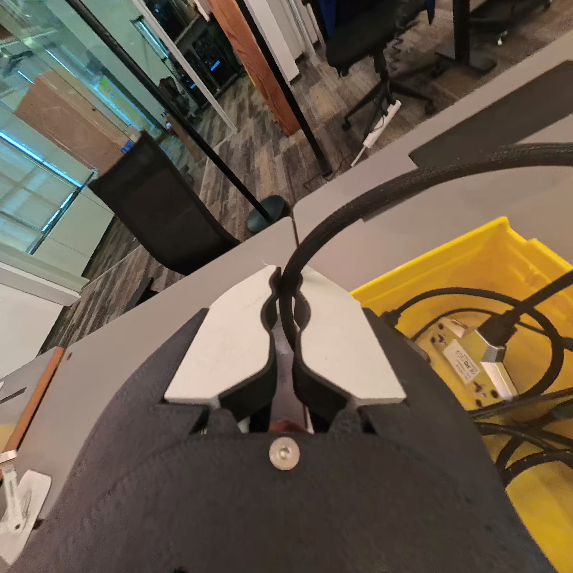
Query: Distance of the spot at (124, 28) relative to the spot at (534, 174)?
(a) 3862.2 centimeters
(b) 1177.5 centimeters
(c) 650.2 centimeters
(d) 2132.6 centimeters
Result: (c)
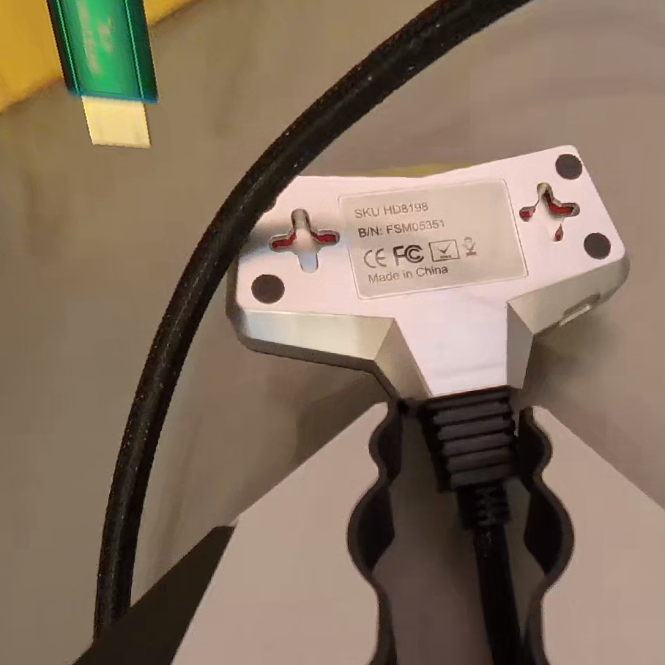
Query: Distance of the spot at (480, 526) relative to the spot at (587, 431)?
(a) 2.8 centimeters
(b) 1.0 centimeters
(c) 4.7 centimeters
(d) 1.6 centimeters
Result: (c)
